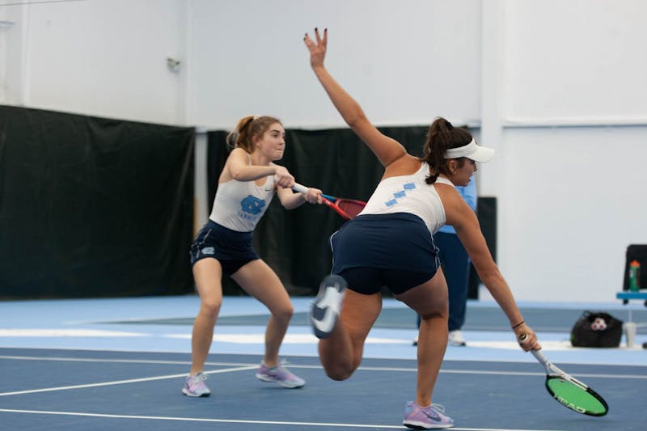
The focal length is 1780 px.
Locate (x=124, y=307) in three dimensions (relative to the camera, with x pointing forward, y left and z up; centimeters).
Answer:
(2542, 285, -132)

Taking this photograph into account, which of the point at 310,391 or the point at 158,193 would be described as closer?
the point at 310,391

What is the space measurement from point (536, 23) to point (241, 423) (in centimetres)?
2153

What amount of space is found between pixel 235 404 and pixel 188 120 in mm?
24101

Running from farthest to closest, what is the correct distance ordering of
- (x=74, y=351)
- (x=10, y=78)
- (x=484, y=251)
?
(x=10, y=78) → (x=74, y=351) → (x=484, y=251)

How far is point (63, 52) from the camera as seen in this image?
94.9 feet

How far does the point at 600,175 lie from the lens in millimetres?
28305

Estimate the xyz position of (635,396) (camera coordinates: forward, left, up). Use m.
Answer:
(9.57, -1.68, -0.98)

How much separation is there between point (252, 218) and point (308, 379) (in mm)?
1374

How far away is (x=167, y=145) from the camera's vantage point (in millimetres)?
31696

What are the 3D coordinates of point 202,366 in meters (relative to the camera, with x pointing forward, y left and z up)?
(9.67, 0.66, -0.82)

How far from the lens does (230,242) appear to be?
10.0 metres

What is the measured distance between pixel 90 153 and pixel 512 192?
22.9 feet

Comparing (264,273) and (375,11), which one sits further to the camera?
(375,11)

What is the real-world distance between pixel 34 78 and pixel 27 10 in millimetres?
1095

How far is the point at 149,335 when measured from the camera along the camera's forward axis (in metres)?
17.0

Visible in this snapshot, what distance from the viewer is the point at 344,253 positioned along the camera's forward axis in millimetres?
7096

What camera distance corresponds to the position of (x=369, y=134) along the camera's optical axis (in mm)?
7130

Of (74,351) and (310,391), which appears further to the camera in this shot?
(74,351)

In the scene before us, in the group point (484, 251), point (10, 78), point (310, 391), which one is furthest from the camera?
point (10, 78)

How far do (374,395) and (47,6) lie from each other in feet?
64.6

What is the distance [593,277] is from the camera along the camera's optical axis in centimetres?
2852

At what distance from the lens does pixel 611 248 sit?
92.9ft
